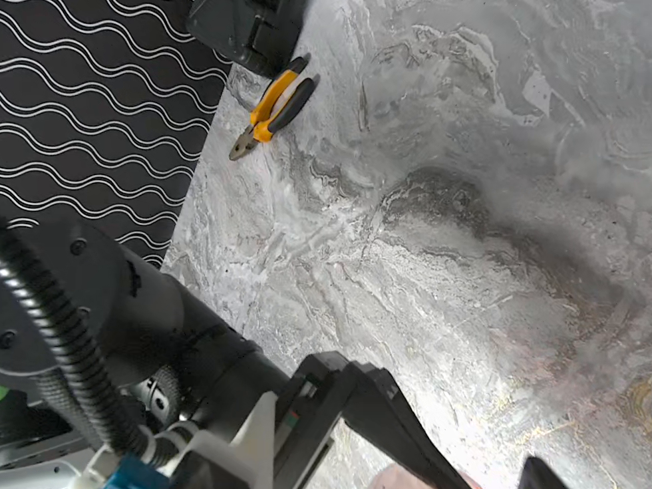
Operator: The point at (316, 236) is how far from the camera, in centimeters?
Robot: About 51.1 cm.
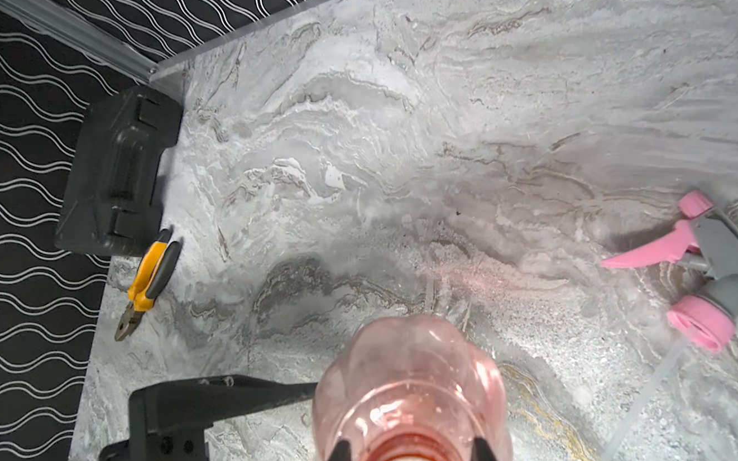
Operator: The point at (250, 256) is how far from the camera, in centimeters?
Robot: About 47.7 cm.
